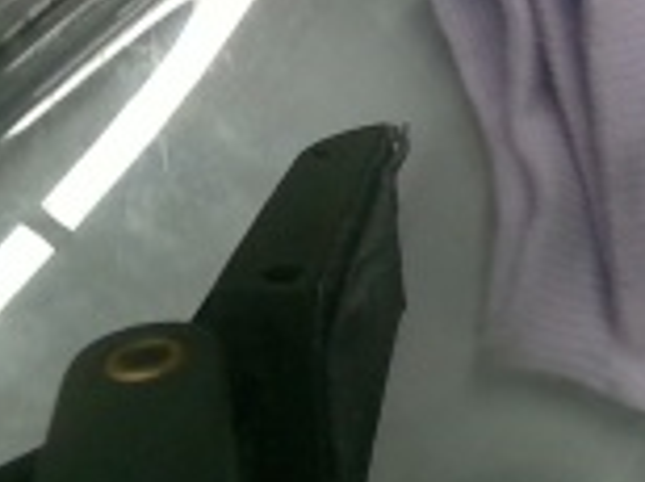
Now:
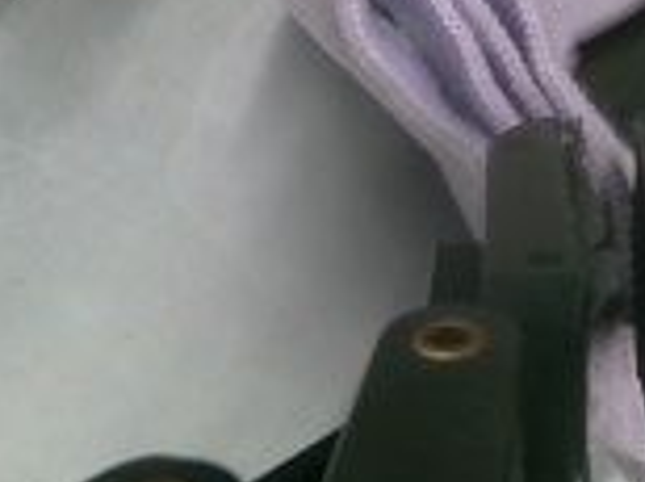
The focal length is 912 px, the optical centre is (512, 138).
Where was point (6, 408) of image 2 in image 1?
hidden
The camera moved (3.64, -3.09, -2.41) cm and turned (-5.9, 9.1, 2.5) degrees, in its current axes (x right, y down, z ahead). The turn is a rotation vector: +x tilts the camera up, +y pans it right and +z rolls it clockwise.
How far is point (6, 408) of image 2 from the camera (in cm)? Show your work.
Same point in image 1: hidden, so can't triangulate
Estimated depth: about 13.6 cm
